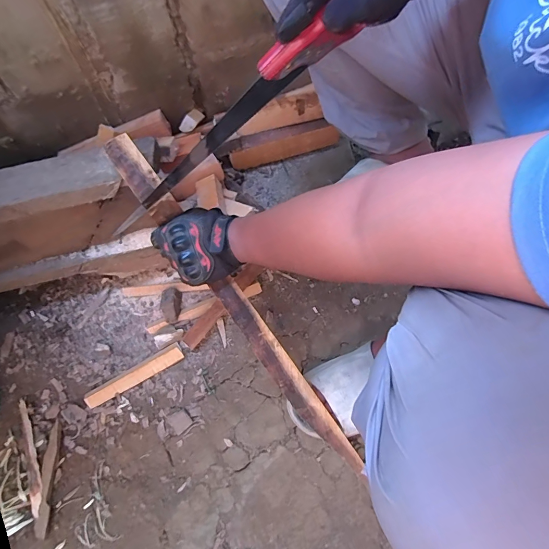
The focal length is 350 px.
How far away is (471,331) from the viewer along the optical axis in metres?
0.177

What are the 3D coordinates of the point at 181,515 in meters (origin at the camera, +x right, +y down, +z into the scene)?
(-0.149, 0.384, 0.563)

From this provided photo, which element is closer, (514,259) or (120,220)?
(514,259)

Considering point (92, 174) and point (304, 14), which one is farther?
point (92, 174)

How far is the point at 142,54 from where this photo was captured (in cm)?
60.6

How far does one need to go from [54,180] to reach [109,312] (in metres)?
0.264

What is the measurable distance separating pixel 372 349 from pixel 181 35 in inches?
24.39

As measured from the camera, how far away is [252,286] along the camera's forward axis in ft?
2.228

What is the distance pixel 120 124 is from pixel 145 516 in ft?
2.369

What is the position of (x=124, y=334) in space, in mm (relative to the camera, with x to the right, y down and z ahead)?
(-282, 112, 664)

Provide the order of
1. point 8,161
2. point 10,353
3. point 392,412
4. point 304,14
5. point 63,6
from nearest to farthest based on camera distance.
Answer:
point 392,412
point 304,14
point 63,6
point 10,353
point 8,161

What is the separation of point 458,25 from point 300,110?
0.366 metres

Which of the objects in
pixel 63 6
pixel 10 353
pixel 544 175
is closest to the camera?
pixel 544 175

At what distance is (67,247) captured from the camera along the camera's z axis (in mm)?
617

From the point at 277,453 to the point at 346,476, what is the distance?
0.379 feet

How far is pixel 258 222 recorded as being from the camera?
16.07 inches

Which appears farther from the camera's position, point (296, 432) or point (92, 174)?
point (296, 432)

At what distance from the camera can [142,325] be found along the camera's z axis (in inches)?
26.44

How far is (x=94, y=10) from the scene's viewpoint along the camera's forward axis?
53.3cm

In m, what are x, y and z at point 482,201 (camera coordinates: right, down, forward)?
(0.104, -0.036, 0.176)

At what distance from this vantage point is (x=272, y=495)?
56.7 centimetres

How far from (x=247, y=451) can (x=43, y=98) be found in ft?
2.371

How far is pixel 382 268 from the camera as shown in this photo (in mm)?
250
